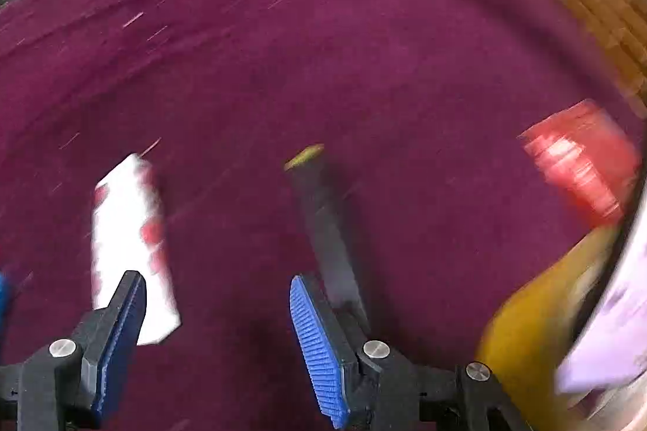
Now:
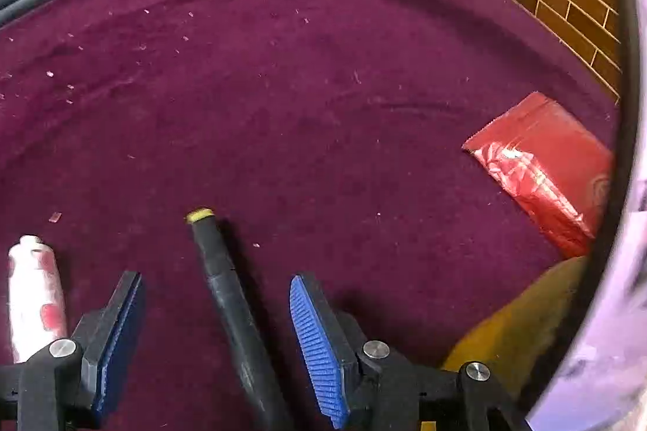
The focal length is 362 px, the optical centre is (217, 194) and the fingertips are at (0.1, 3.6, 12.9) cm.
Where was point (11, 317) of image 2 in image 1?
[93, 244]
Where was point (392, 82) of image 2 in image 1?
[462, 71]
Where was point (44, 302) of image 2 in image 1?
[145, 219]
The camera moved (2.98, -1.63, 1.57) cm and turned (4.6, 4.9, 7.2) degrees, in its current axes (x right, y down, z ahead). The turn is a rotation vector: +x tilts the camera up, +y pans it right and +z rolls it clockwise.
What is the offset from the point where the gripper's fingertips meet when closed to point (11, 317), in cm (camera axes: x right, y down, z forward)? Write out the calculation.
Same point in image 1: (93, 244)
Lens distortion: too large to triangulate
Depth by eye ≈ 16.8 cm
Right of the camera ≈ -11.4 cm
Down from the camera ≈ 6.8 cm
Offset = (right, down, depth) - fingertips = (-11.4, 6.8, 16.8) - (0.1, 3.6, 12.9) = (-11.5, 3.2, 3.9) cm
Between the fingers? no
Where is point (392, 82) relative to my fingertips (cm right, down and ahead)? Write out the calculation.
Same point in image 1: (462, 71)
Lens distortion: too large to triangulate
Depth by eye ≈ 19.9 cm
Right of the camera ≈ 10.9 cm
Down from the camera ≈ -7.0 cm
Offset = (right, down, depth) - fingertips = (10.9, -7.0, 19.9) - (0.1, 3.6, 12.9) = (10.8, -10.6, 7.0) cm
Between the fingers? no
